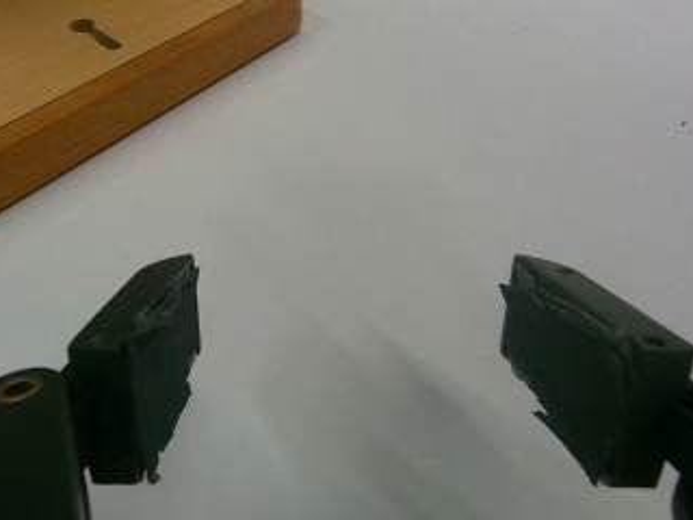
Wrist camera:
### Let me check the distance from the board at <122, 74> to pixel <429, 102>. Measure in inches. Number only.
4.7

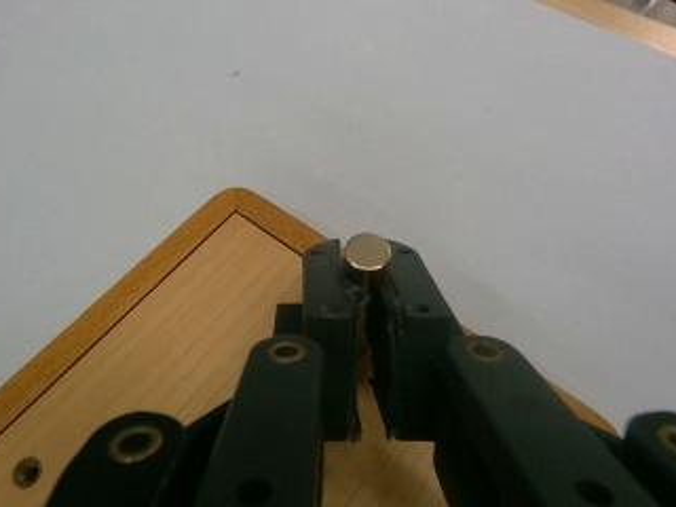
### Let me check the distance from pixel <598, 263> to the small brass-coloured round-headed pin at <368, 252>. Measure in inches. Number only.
3.9

